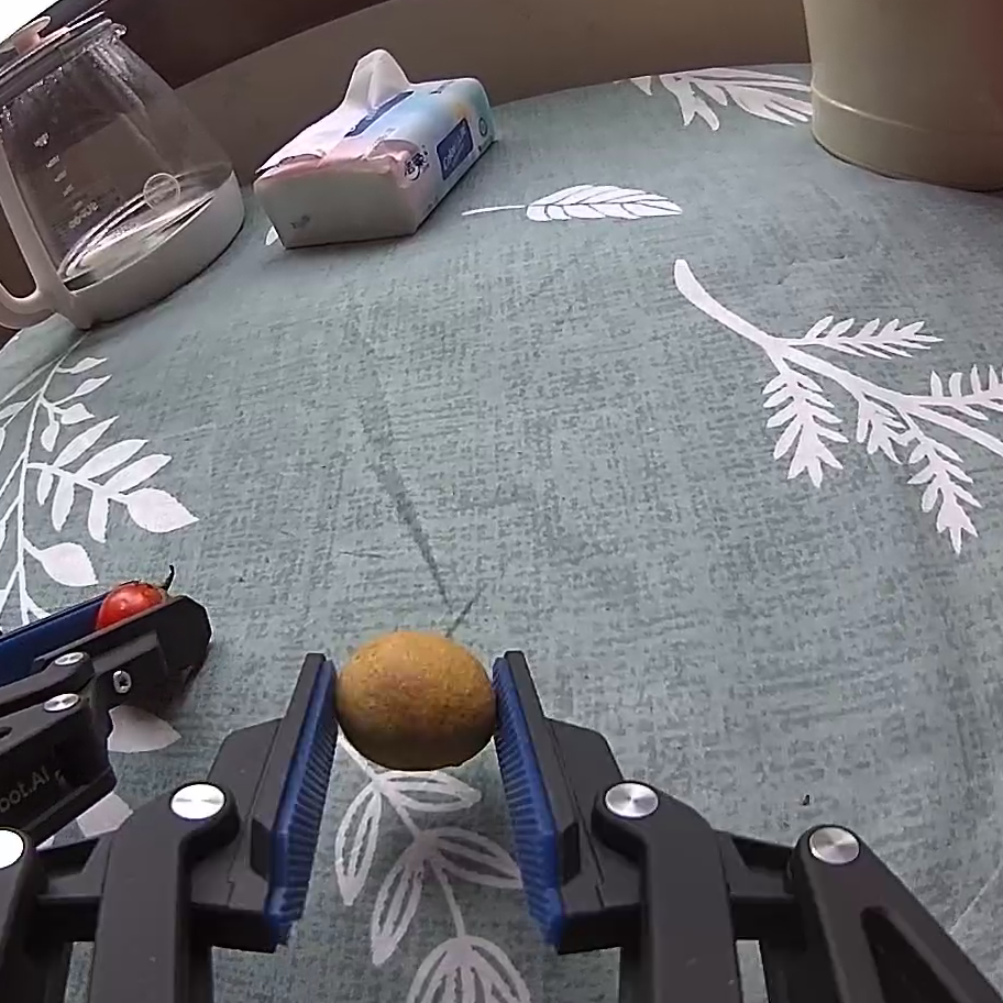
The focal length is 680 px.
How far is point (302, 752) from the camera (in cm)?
9.4
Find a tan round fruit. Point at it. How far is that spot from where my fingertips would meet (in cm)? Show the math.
Where the fingertips would meet: pixel (421, 686), depth ≈ 12.9 cm
Tan round fruit: pixel (410, 700), depth ≈ 10.9 cm
Ahead = object depth - fingertip depth = 10.9 - 12.9 = -2.0 cm
Right of the fingertips ≈ -0.2 cm
Down from the fingertips ≈ -0.3 cm
Distance = sqrt(ahead^2 + right^2 + down^2) = sqrt((-2.0)^2 + (-0.2)^2 + (-0.3)^2) = 2.0 cm
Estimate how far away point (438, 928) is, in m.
0.11
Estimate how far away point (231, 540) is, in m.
0.21
